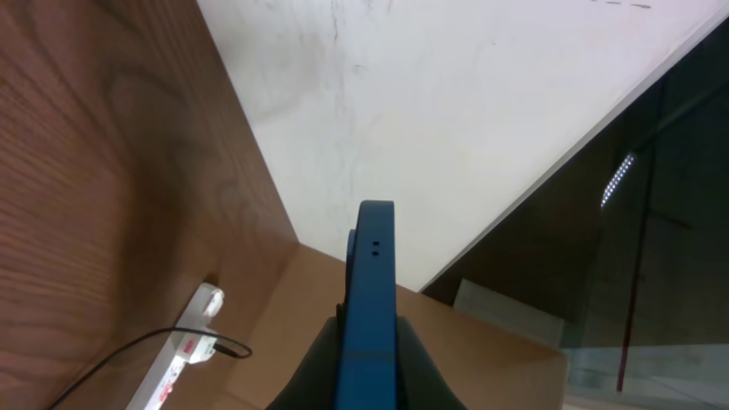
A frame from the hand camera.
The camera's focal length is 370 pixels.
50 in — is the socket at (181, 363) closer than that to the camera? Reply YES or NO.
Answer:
YES.
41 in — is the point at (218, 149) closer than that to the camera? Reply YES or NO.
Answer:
YES.
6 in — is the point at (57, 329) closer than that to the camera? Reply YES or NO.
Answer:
NO.
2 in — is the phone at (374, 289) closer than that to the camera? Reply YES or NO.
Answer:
NO.
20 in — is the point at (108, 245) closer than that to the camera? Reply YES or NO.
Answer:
YES.
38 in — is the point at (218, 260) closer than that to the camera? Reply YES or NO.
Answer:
YES.
